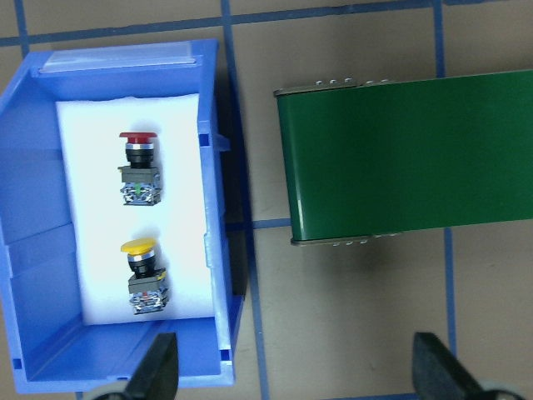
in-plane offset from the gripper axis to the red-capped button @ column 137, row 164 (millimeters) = left: 151 and up: 68
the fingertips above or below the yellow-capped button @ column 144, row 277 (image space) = below
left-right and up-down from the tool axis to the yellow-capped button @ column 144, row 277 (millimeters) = left: 148 and down: 53
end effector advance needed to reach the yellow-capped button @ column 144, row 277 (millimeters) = 250
